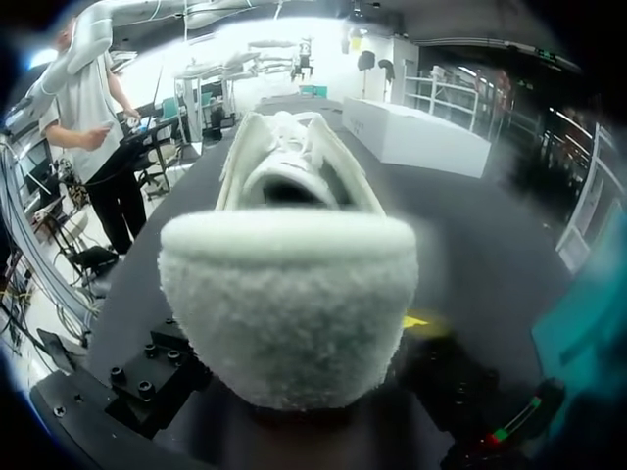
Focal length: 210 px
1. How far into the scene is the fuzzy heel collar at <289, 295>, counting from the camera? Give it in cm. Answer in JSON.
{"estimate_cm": 4.2}
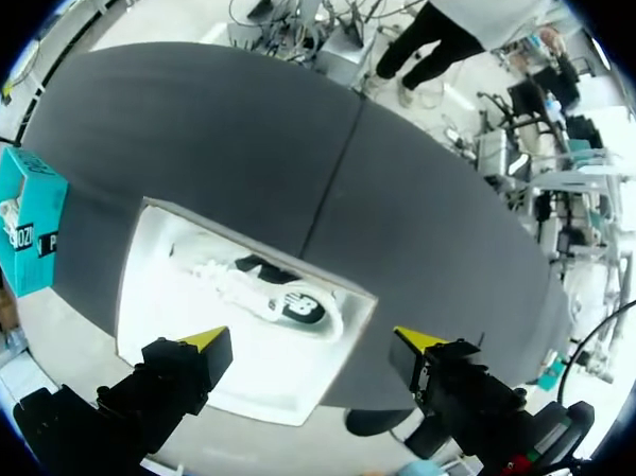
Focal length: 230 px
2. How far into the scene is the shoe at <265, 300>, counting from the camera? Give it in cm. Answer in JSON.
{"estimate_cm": 29.8}
